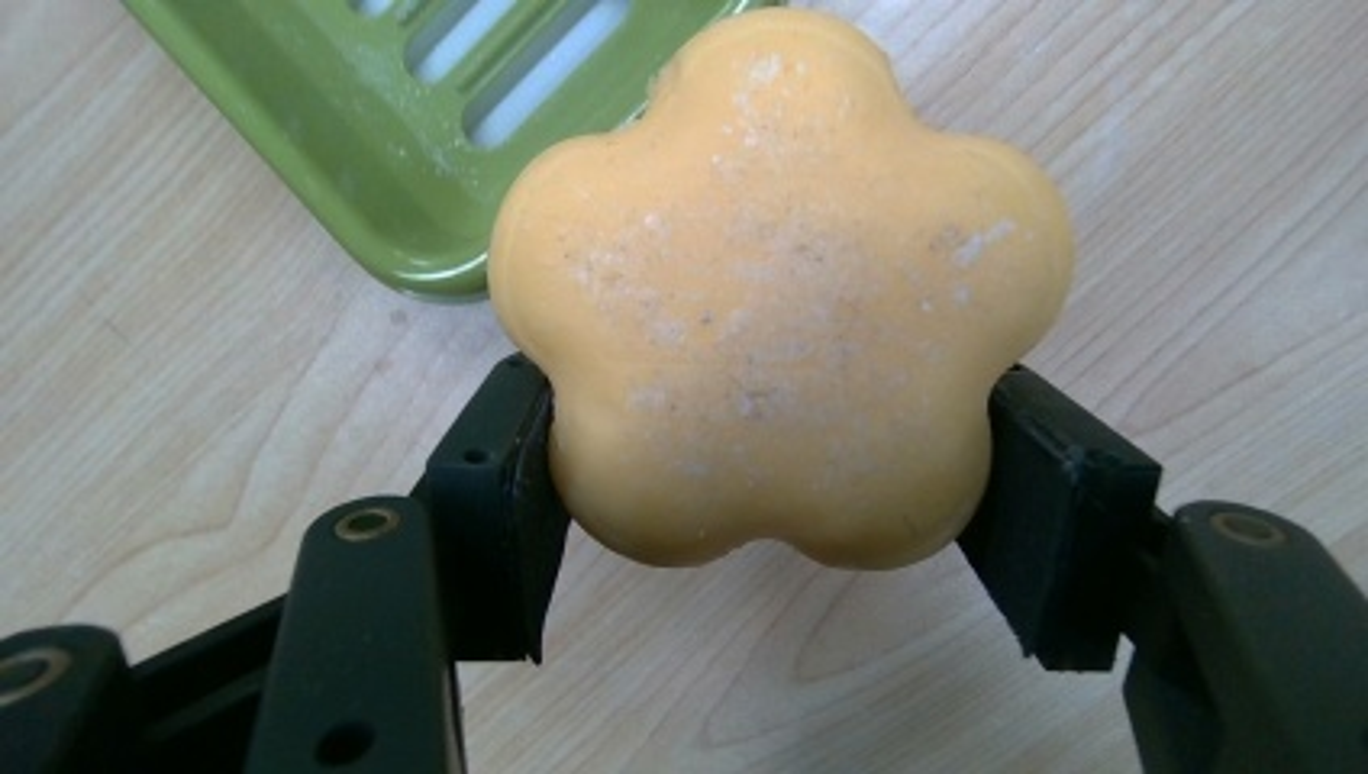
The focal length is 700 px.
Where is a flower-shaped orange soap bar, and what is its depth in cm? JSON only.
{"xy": [782, 262], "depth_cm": 6.9}
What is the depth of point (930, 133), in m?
0.071
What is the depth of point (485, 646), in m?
0.076
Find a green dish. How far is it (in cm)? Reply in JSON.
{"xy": [362, 108], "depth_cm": 14.1}
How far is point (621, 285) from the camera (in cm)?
7.0
